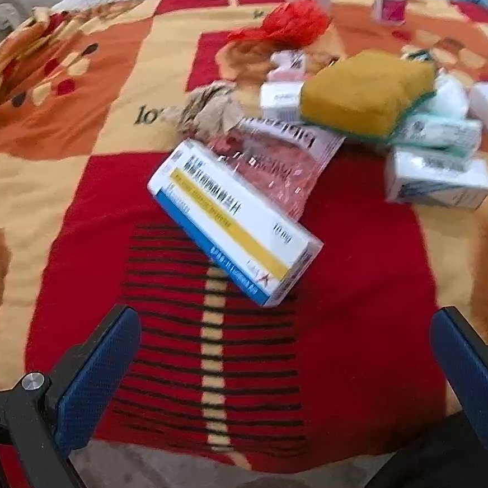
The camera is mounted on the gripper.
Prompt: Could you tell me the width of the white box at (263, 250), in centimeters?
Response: 4.6 cm

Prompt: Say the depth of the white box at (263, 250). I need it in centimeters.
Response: 18.0 cm

